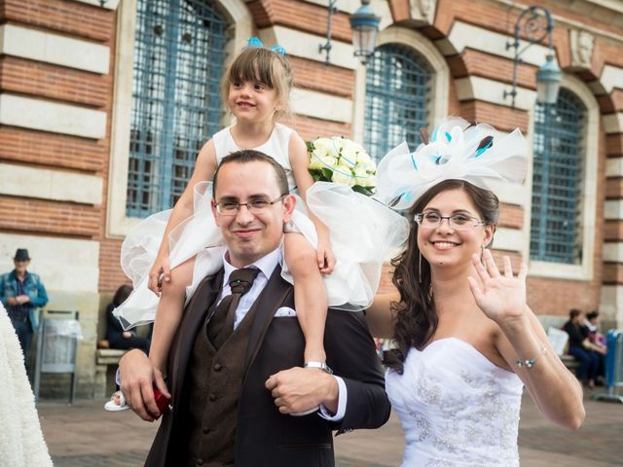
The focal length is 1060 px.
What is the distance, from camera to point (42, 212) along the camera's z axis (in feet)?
40.6

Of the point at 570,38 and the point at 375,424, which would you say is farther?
the point at 570,38

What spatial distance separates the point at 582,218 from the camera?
20141mm

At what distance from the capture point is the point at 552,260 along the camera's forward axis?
19.6 meters

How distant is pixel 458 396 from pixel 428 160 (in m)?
0.91

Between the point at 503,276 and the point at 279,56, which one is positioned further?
the point at 279,56

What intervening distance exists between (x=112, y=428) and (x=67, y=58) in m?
4.52

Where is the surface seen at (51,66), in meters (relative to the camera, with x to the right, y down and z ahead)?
(-3.04, -1.95, 12.41)

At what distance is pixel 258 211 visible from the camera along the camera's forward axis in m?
3.52

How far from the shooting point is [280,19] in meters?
14.6

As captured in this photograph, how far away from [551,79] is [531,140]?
8.48 feet

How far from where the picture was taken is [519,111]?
59.2 ft

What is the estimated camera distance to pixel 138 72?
13898 mm

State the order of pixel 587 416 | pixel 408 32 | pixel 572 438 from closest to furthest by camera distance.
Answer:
1. pixel 572 438
2. pixel 587 416
3. pixel 408 32

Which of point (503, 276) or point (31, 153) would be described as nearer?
point (503, 276)

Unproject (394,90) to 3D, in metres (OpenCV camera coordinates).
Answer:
(1.35, -2.32, 17.23)

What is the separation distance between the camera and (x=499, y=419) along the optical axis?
12.1 ft

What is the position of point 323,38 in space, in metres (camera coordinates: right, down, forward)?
(0.17, -2.78, 15.12)

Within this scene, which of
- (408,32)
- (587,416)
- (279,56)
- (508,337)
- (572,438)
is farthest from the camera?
(408,32)

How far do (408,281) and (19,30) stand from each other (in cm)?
932

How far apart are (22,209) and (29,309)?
117cm

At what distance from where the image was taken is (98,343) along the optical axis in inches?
518

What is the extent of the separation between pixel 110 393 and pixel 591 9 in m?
11.4
